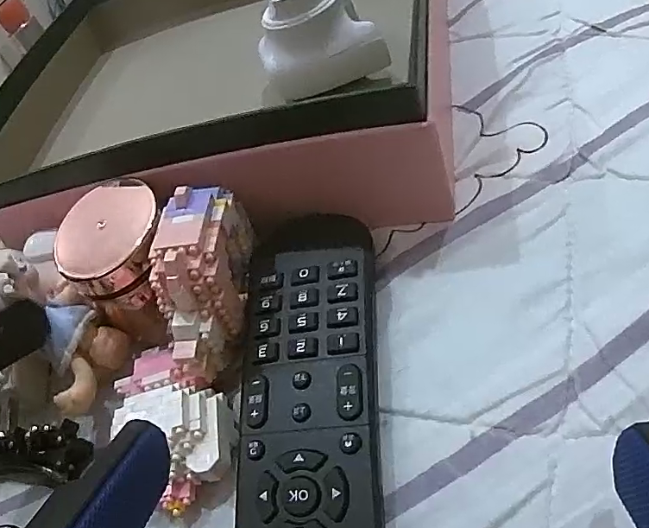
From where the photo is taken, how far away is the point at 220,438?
0.510ft

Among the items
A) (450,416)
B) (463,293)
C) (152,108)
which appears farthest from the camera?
(152,108)

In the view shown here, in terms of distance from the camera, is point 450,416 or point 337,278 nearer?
point 450,416

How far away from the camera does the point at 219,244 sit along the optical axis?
173mm

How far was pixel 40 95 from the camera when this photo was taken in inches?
13.22

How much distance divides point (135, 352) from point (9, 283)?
0.187 ft

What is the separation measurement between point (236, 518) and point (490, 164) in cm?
15.5

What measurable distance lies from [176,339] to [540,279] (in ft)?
0.387

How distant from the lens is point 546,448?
132mm

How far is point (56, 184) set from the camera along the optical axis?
0.674ft

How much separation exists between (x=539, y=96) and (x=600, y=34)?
0.199 feet

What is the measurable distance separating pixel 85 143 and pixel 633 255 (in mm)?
308

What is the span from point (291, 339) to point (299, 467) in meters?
0.042

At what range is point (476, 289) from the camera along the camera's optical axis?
169 millimetres

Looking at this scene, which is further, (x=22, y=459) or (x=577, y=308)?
(x=22, y=459)

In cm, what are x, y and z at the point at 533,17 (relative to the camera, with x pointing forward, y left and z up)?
(24.5, -10.7, 13.2)

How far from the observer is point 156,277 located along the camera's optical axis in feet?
0.528

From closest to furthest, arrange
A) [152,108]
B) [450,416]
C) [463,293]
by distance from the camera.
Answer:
[450,416] → [463,293] → [152,108]

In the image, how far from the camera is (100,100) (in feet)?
1.125

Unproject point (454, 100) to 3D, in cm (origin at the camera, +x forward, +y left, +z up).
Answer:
(22.6, -5.7, 7.3)

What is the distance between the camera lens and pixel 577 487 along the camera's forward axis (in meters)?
0.122

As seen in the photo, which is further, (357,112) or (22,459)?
(22,459)

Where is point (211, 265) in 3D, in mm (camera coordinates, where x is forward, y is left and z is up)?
(169, 37, 0)
